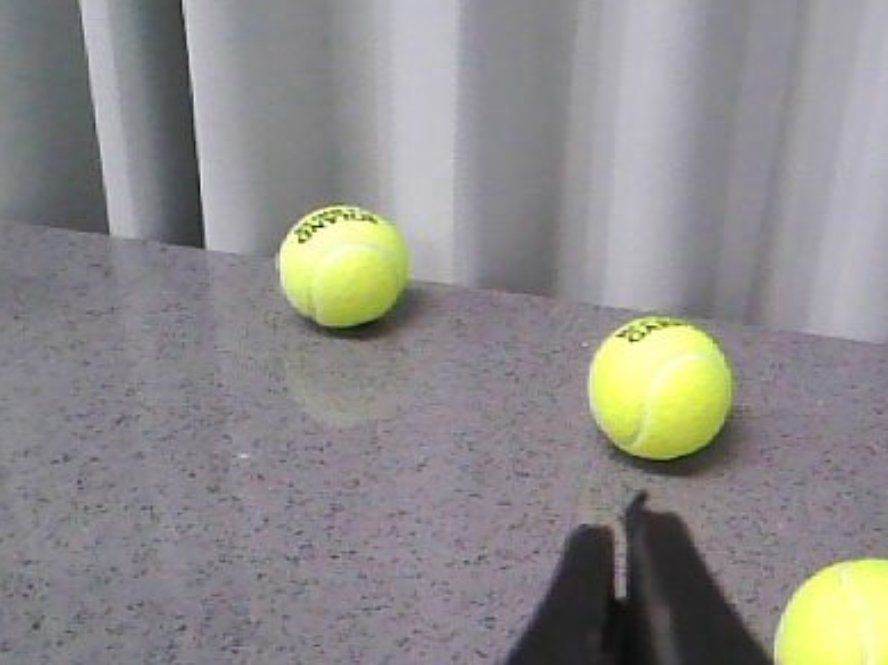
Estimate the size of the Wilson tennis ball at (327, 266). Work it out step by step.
Actual span ~ 6.8 cm
Opposite edges: (278, 266), (408, 266)
Apparent span = 408 - 278 = 130 px
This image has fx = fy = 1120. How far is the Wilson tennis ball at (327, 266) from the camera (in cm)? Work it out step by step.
Depth = focal length * actual span / apparent span = 1120 * 6.8 / 130 = 58.6 cm
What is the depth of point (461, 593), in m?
0.44
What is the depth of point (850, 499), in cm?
51.8
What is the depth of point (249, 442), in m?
0.52
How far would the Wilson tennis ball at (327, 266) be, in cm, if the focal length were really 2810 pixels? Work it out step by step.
Depth = focal length * actual span / apparent span = 2810 * 6.8 / 130 = 147.0 cm
